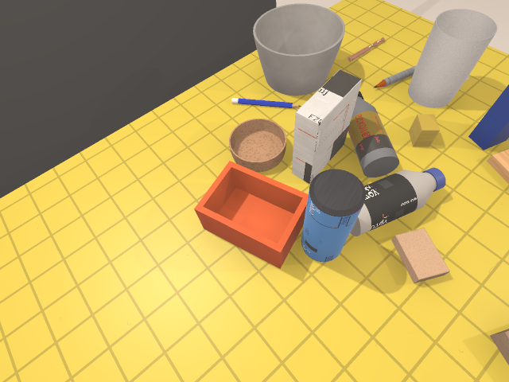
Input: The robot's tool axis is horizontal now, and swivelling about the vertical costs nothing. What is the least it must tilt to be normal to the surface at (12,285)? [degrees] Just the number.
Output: 90
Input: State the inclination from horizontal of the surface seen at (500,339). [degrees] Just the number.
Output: 90
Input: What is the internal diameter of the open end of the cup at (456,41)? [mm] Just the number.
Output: 76
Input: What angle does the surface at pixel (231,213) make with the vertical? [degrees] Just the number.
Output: 90
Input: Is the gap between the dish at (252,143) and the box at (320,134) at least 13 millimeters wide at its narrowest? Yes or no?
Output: Yes.
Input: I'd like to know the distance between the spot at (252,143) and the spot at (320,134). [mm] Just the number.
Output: 153
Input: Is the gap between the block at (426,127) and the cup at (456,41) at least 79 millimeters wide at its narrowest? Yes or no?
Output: No.
